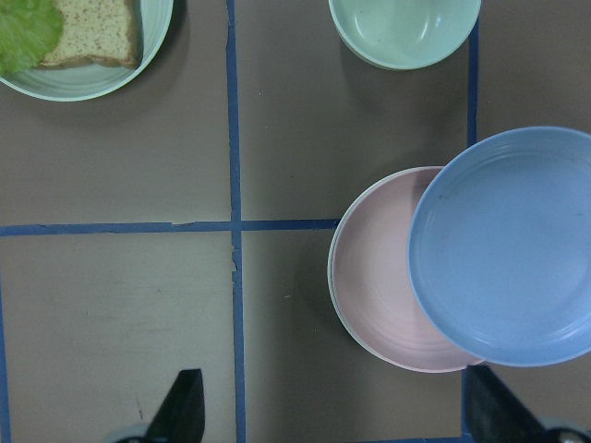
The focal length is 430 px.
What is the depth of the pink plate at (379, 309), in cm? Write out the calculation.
Real size: about 19.3 cm
Edge pixels: (376, 183), (414, 369)
Size in pixels = sqrt((414 - 376)^2 + (369 - 183)^2) = 190 px
Distance from the camera = focal length * real size / size in pixels = 430 * 19.3 / 190 = 43.7 cm
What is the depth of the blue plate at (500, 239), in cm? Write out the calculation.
Real size: about 19.4 cm
Edge pixels: (499, 134), (499, 363)
Size in pixels = 363 - 134 = 229 px
Distance from the camera = focal length * real size / size in pixels = 430 * 19.4 / 229 = 36.4 cm
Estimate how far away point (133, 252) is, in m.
0.44
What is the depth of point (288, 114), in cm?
43.7
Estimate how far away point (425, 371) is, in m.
0.43
